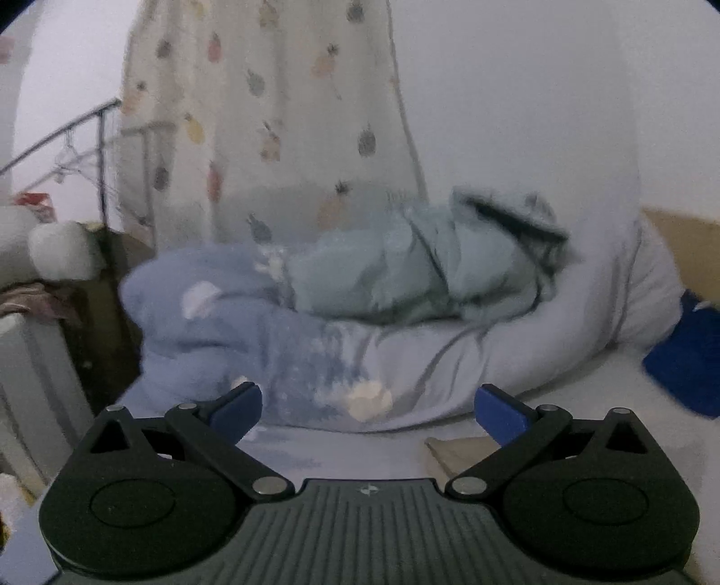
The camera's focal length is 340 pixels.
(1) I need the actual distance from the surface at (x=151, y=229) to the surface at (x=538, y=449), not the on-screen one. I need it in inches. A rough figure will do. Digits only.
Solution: 56
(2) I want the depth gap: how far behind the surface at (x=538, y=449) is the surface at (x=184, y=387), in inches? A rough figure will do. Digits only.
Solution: 22
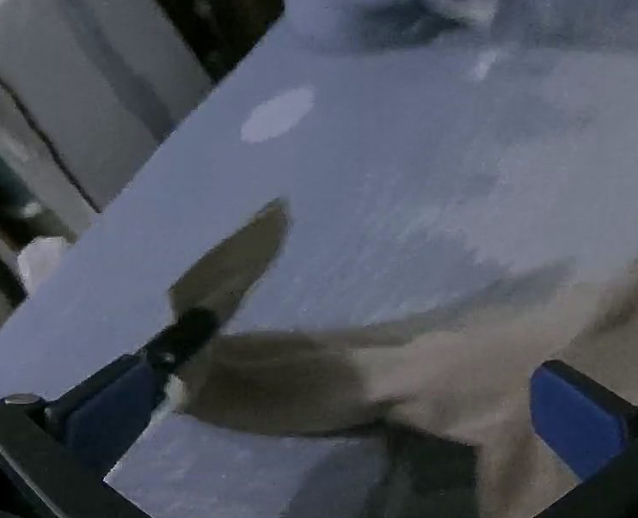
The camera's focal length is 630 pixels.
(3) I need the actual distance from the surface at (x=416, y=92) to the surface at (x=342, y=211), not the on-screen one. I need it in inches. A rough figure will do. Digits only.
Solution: 6
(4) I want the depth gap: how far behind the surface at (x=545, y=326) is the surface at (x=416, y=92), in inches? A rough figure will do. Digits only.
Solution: 11
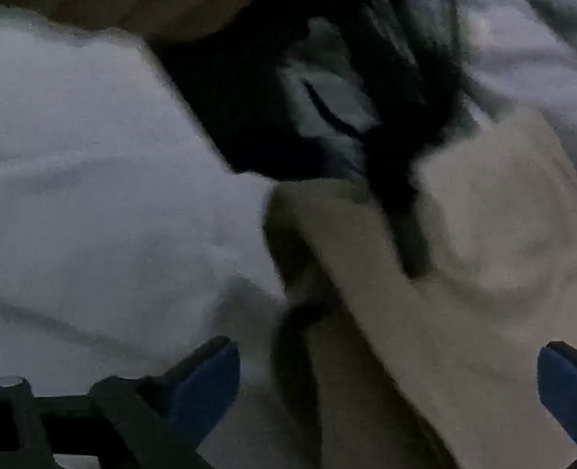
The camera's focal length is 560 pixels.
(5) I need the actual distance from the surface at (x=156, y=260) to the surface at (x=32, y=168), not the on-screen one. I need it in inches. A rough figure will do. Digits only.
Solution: 3
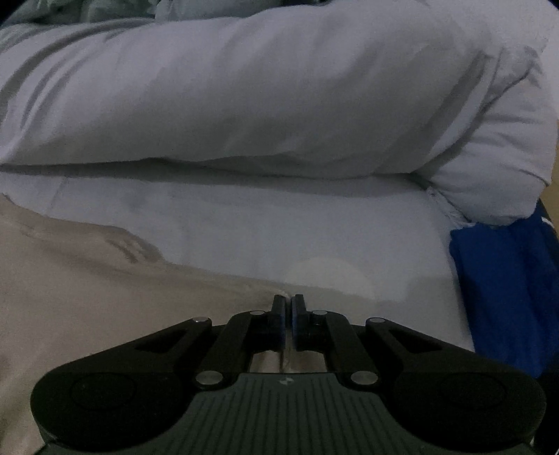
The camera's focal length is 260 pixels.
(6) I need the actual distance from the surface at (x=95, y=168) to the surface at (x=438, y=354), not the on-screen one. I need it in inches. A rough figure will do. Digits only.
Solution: 11
